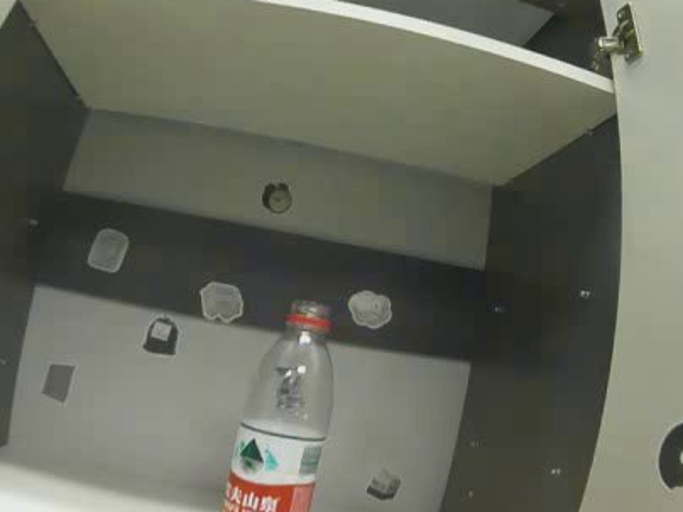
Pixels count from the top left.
Question: Tell me if the spot at pixel <546, 245> is nearer to the camera than 200 mm. True or false?
Answer: False.

Question: Relative to the camera, is the spot at pixel <431, 119> farther off than the spot at pixel <612, 399>? True or false?
Answer: True.

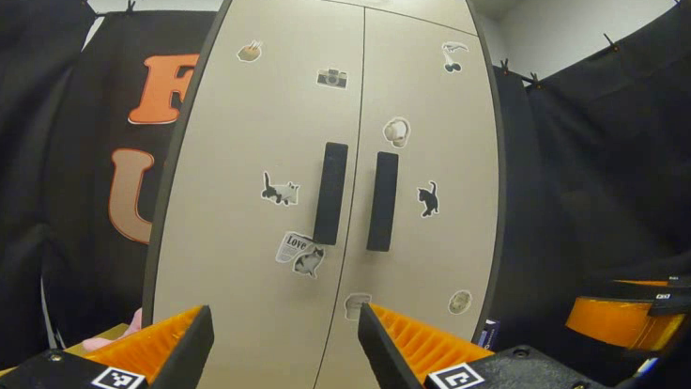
Question: Tell me if the spot at pixel <220, 193> is nearer to the camera than 300 mm. True or false?
Answer: False.

Question: Relative to the camera, is the spot at pixel <341, 233> farther off than the spot at pixel <68, 201>? True or false?
Answer: False.

